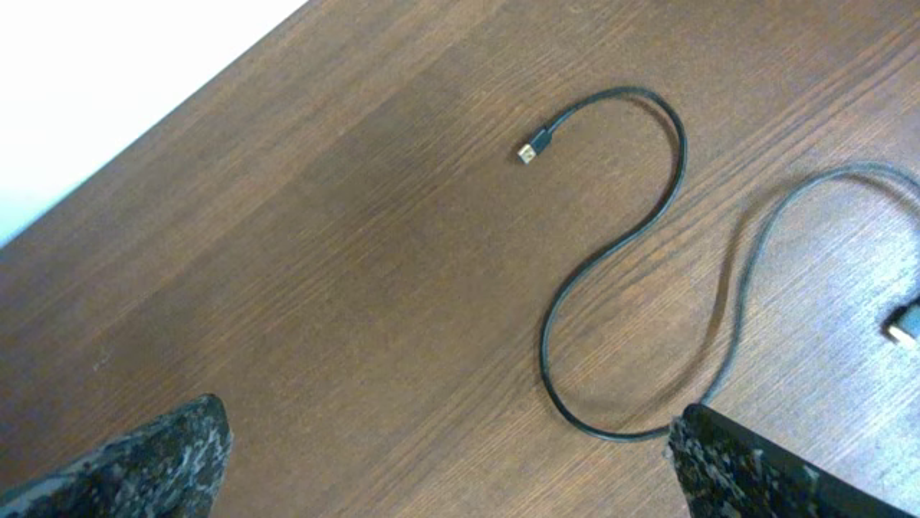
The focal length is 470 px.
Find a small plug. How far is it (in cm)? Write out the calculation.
Pixel: (535, 146)
Edges: (522, 159), (548, 132)
Span in pixels = sqrt((548 - 522)^2 + (159 - 132)^2) = 37 px
True span: about 3.3 cm
Distance = focal length * true span / span in pixels = 470 * 3.3 / 37 = 41.9 cm
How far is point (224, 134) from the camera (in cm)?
45.2
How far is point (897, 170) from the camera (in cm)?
35.2
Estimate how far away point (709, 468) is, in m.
0.09
